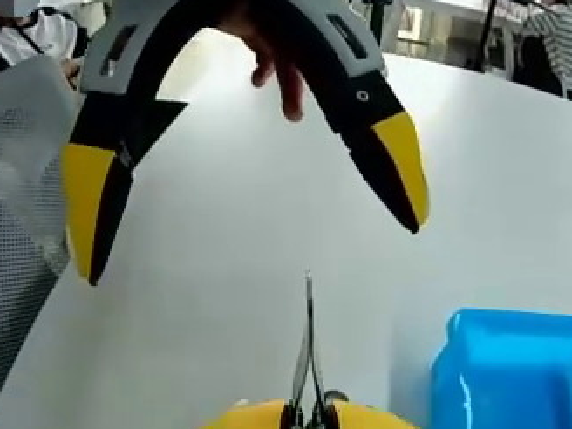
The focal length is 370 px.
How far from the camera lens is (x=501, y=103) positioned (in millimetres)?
534

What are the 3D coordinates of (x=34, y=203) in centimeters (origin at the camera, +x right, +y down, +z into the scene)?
(-22.0, -1.3, 26.7)

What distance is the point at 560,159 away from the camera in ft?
1.342

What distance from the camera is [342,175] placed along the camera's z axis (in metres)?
0.355

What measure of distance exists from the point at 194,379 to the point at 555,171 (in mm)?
471

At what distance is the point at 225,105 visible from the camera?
1.547 feet

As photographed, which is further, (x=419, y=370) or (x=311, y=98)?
(x=311, y=98)

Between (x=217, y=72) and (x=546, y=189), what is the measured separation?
20.19 inches

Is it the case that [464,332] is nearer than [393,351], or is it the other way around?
[464,332]

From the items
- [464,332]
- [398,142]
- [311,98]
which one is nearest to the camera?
[398,142]

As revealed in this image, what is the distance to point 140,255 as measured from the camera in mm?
275

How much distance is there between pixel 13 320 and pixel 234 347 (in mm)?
192

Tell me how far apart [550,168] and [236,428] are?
19.10 inches

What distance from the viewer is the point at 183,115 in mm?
450

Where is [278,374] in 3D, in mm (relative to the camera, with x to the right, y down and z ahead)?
(-6, 94, 205)

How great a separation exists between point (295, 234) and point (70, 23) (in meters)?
0.995

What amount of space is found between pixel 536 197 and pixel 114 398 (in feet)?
1.417

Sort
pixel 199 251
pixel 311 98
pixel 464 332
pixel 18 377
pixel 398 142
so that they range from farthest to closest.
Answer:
1. pixel 311 98
2. pixel 199 251
3. pixel 18 377
4. pixel 464 332
5. pixel 398 142

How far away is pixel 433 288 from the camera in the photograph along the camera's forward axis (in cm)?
25.3

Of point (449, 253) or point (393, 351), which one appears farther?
point (449, 253)

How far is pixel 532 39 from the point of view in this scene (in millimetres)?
1668

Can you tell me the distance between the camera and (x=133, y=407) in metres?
0.184

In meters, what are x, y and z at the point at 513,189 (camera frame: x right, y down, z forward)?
(0.249, -0.032, 0.350)
